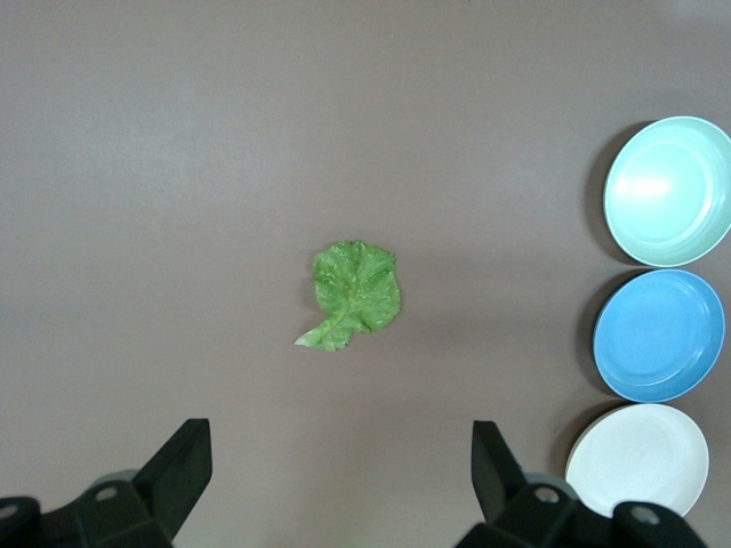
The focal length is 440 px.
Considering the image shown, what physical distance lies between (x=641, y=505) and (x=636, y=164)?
0.615 meters

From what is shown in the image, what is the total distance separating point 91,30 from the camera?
51.4 cm

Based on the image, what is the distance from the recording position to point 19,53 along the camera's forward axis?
1.676 feet

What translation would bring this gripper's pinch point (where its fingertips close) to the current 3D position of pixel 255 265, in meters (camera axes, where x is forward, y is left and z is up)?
(0.414, 0.138, 0.080)

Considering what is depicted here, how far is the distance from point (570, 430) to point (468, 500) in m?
0.187

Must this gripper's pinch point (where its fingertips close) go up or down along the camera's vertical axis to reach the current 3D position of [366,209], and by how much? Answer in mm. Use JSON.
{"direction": "up", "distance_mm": 153}

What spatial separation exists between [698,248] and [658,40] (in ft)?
0.936

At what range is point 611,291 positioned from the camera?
63.4cm

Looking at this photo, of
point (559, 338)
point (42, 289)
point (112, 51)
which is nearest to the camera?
point (112, 51)

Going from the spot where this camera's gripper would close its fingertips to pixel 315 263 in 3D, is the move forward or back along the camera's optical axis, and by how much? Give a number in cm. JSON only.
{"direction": "forward", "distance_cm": 41.5}

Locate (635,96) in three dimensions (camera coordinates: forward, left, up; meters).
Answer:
(0.589, -0.358, 0.245)

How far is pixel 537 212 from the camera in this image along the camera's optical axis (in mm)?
604

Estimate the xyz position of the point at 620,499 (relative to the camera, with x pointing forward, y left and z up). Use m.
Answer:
(0.683, -0.392, -0.343)

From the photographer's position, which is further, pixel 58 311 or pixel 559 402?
pixel 559 402

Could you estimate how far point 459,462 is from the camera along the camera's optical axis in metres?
0.657

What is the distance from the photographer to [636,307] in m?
0.633

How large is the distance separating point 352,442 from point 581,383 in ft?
1.148

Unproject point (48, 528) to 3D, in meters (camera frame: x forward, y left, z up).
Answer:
(0.100, 0.073, -0.057)

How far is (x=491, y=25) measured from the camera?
556 millimetres

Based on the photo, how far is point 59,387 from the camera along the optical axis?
0.581 metres

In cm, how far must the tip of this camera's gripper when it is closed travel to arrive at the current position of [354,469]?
52.4

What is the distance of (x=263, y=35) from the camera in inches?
20.98

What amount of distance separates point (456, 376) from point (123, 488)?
56.3cm

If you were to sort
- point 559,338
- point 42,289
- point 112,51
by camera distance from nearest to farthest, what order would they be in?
point 112,51 → point 42,289 → point 559,338

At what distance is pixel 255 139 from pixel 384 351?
325 mm

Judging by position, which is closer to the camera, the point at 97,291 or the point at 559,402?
the point at 97,291
